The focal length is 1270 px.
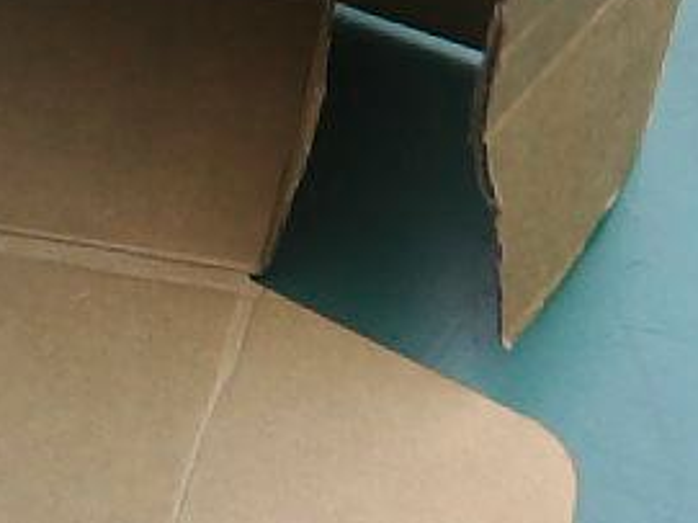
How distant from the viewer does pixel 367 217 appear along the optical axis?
1.187 ft

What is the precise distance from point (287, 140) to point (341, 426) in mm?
90

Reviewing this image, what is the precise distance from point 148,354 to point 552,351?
108 millimetres

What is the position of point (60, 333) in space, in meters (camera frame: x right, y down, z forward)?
(-0.075, 0.019, 0.345)

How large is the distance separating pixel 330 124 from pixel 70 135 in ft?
0.241

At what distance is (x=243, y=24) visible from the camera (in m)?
0.394

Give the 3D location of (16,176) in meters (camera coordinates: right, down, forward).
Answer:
(-0.092, -0.023, 0.368)

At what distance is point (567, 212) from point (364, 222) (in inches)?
2.54

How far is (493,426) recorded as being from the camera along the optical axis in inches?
13.01

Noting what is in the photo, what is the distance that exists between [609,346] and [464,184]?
6.4 cm

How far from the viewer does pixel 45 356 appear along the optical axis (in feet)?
1.122

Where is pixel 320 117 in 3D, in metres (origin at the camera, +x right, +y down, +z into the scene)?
(-0.008, -0.042, 0.378)

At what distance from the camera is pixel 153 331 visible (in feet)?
1.132

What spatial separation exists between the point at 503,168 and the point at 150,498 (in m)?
0.127

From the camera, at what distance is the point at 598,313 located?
346mm

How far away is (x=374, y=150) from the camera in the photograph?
372mm

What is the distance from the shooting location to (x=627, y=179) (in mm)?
364

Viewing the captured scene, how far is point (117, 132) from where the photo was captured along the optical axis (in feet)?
1.231
